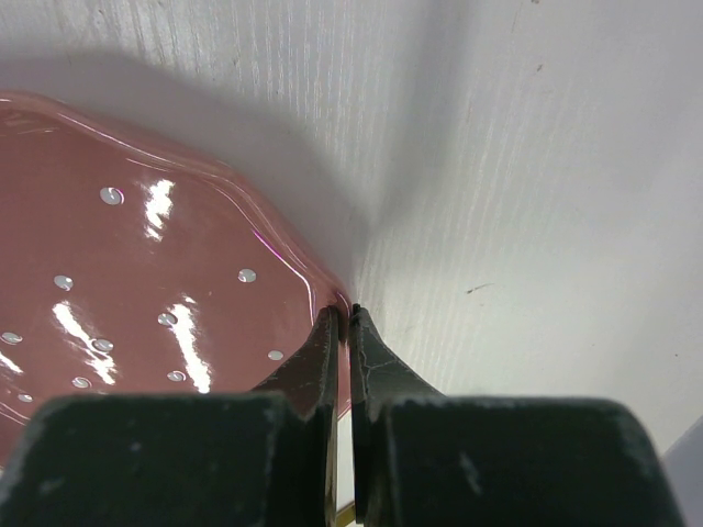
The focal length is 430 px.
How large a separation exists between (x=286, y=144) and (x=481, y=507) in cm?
11.6

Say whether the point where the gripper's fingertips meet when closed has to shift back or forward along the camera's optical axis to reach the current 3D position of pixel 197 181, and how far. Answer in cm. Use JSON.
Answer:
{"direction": "back", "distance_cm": 1.8}

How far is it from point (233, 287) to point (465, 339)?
100 mm

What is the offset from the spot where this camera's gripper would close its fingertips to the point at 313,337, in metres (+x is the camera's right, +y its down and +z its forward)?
(-0.008, 0.002, -0.038)

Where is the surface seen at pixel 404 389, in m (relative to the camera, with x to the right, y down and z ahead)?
(0.010, 0.023, 0.080)

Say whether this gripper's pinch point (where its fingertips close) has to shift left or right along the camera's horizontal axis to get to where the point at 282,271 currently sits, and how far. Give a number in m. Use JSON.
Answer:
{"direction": "left", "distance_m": 0.023}

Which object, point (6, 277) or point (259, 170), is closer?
point (259, 170)

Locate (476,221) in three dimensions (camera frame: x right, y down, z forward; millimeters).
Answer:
(43, -15, 147)

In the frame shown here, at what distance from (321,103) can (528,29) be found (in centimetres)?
5.8

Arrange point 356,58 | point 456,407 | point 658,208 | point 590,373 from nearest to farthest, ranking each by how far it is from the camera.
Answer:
point 456,407 < point 356,58 < point 658,208 < point 590,373

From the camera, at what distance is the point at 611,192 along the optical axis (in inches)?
5.58

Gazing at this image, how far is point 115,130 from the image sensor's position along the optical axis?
0.12m

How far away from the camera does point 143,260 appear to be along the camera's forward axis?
0.15 metres

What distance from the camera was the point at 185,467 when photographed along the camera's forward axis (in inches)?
1.21

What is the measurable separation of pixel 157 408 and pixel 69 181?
12.7 cm

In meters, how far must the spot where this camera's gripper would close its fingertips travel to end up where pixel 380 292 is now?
0.02

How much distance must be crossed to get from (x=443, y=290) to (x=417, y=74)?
0.268 ft

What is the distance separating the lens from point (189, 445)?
0.104 feet

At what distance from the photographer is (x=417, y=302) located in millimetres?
170

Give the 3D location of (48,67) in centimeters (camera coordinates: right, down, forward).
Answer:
(-8.1, -5.3, 11.3)

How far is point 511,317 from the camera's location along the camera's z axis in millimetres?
177

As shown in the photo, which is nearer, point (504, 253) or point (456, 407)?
point (456, 407)

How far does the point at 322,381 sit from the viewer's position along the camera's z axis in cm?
8.4

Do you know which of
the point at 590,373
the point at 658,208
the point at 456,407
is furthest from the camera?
the point at 590,373

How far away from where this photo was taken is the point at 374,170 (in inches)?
5.30

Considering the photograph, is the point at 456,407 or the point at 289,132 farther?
the point at 289,132

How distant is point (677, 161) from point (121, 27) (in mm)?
167
